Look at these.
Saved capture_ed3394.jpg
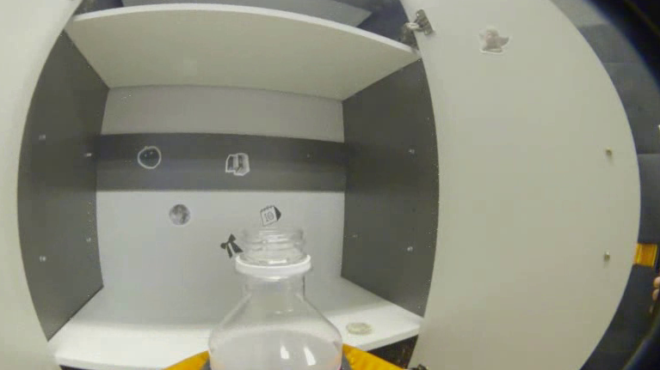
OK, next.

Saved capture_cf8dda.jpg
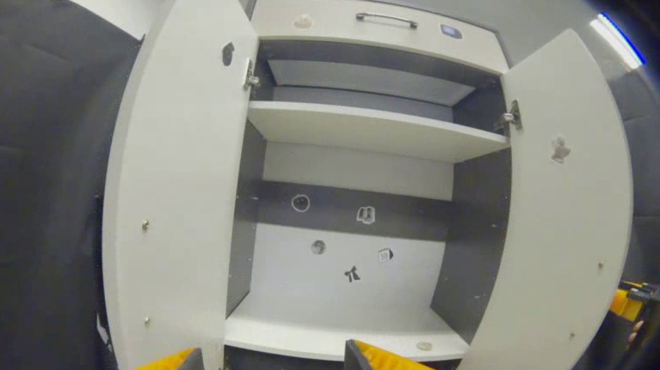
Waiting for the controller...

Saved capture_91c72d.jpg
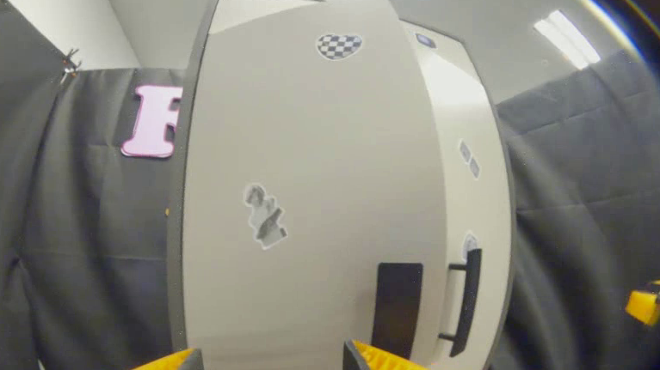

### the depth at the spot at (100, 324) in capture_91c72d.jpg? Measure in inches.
19.6 inches

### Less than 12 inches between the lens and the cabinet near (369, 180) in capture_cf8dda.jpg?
no

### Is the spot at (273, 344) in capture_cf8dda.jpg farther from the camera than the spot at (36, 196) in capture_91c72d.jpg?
no

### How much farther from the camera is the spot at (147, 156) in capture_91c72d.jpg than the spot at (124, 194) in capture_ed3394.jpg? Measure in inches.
20.0 inches

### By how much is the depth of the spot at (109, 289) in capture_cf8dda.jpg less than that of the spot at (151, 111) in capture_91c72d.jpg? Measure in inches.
25.9 inches

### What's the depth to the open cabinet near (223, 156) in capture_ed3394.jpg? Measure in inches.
12.5 inches

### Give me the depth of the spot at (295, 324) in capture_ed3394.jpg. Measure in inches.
3.5 inches

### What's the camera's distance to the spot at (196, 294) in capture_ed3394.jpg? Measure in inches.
11.6 inches

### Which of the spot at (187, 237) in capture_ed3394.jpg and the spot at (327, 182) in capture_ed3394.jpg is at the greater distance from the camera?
the spot at (327, 182) in capture_ed3394.jpg

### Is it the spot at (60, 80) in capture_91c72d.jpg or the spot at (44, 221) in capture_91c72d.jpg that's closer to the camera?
the spot at (44, 221) in capture_91c72d.jpg

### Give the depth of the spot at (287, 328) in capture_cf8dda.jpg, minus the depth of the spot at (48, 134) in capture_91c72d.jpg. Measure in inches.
-3.7 inches

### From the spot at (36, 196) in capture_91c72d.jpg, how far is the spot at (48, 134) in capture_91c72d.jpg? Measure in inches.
10.8 inches

